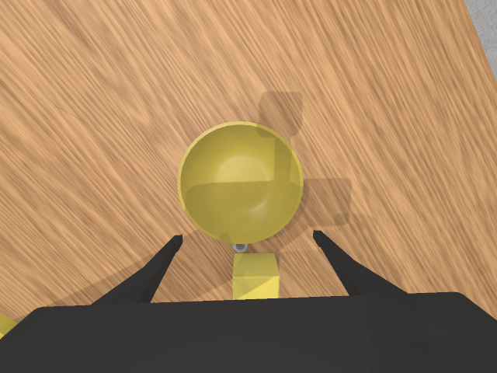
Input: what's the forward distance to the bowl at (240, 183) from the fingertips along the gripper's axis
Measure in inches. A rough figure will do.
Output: 3 in forward.
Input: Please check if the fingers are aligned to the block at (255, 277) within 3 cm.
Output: no
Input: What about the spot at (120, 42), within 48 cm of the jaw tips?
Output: yes
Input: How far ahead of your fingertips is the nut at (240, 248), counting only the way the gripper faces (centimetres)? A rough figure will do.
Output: 8 cm along the approach axis.
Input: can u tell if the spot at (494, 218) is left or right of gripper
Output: Right.
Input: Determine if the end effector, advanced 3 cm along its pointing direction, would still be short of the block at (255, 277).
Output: yes
